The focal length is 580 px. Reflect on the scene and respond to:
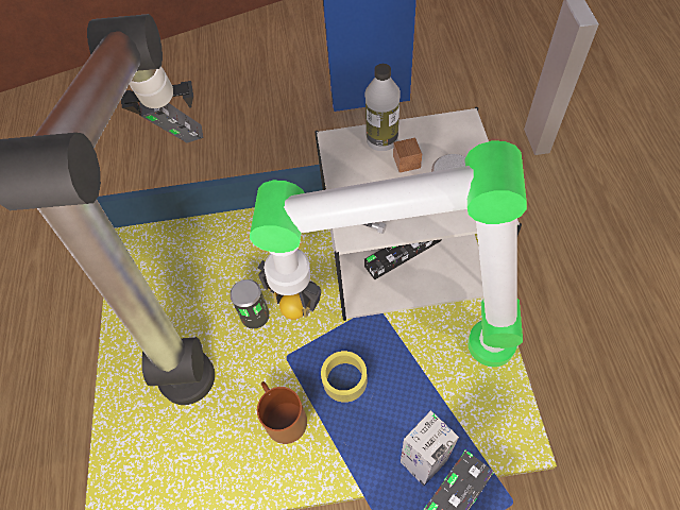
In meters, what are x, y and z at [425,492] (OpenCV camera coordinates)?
(0.164, 0.456, 1.106)

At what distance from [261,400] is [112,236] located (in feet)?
1.507

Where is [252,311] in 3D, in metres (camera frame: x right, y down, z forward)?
(-0.187, 0.121, 1.227)

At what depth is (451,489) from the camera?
1.018m

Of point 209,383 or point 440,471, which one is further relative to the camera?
point 209,383

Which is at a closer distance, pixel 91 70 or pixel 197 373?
pixel 91 70

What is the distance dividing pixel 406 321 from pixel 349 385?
0.638 feet

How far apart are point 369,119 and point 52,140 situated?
0.596 m

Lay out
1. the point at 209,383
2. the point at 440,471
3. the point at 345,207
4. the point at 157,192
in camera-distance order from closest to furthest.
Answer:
1. the point at 345,207
2. the point at 440,471
3. the point at 209,383
4. the point at 157,192

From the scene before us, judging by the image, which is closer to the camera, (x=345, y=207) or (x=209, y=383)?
(x=345, y=207)

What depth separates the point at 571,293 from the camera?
90.31 inches

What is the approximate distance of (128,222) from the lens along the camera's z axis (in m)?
1.460

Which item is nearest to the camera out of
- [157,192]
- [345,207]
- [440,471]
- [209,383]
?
[345,207]

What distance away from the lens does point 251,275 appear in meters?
1.376

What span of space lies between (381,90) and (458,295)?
1.661ft

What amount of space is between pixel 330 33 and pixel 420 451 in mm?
2000

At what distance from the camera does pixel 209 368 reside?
1.225 m

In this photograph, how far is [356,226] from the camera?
1.081 metres

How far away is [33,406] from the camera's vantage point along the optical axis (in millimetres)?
2182

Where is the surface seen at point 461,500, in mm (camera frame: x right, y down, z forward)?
(213, 430, 1007)

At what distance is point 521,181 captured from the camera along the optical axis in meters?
0.746

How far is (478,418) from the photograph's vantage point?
1.173 m

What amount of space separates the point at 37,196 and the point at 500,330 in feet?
2.656
